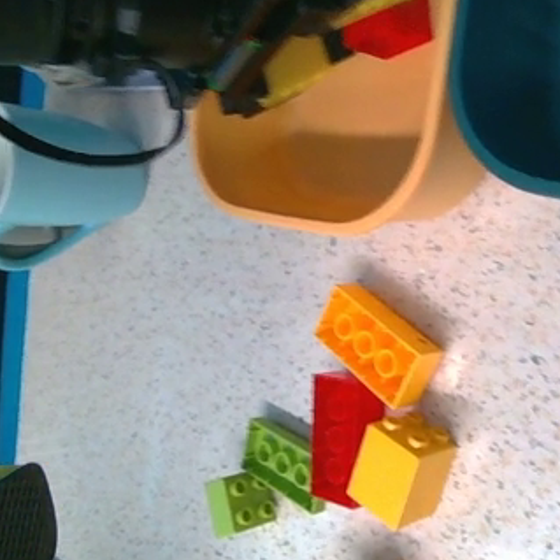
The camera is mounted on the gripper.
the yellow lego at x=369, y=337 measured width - 0.036 m.
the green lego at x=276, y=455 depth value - 0.393 m.
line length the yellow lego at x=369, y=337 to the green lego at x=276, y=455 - 0.107 m.
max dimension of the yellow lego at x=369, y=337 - 0.066 m.
